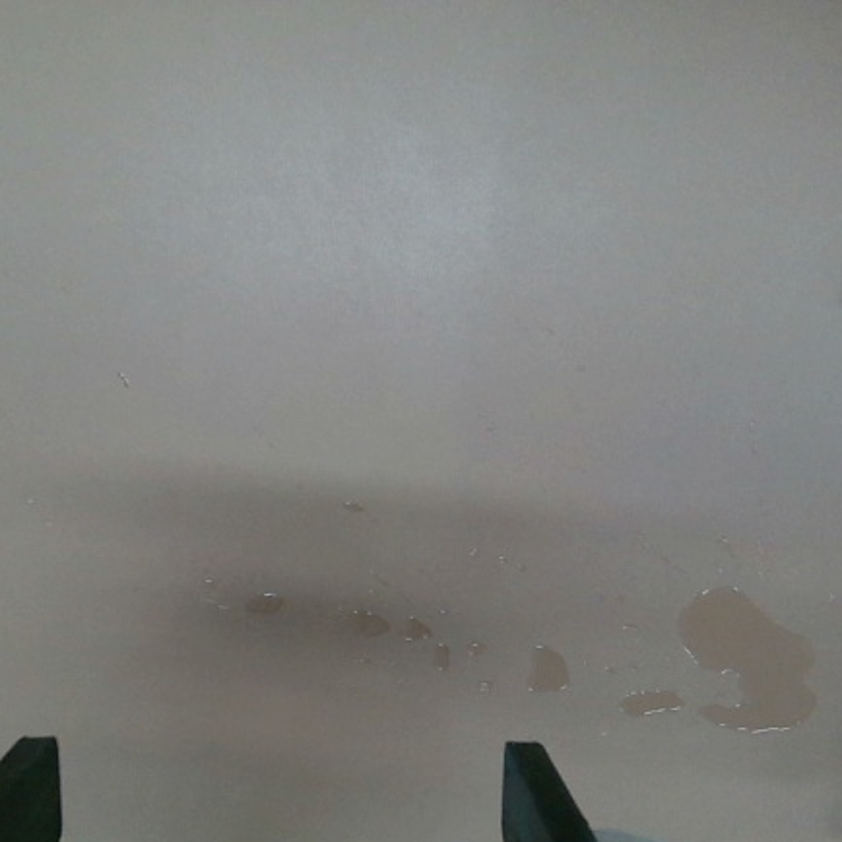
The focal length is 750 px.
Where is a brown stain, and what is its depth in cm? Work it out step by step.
Location: (728, 635)
Edge pixels: (710, 669), (807, 644)
Apparent span = sqrt((807 - 710)^2 + (669 - 644)^2) = 100 px
Physical span: about 7.1 cm
Depth = focal length * physical span / apparent span = 750 * 7.1 / 100 = 53.2 cm
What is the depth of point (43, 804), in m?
0.146
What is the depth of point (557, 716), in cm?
54.9
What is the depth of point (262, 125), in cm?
48.0
